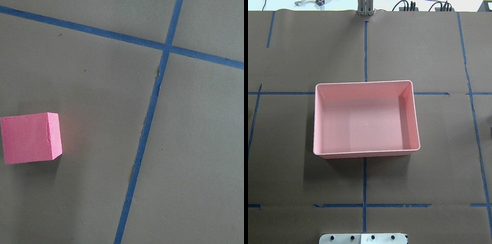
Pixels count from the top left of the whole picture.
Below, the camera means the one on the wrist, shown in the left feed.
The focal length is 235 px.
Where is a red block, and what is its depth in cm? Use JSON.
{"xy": [30, 138], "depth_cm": 29.3}
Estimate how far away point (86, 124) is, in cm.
35.6
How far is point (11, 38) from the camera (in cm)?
35.7
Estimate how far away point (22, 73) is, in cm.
35.8
